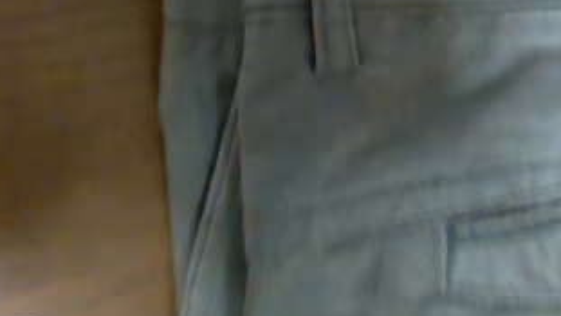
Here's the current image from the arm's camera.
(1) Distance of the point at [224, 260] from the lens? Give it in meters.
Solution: 0.162 meters
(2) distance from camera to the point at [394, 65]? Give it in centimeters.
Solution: 16.5 centimeters
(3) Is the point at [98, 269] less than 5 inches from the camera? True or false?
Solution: False
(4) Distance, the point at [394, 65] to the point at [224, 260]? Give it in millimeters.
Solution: 72 millimeters
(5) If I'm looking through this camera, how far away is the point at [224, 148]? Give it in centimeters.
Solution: 16.0 centimeters
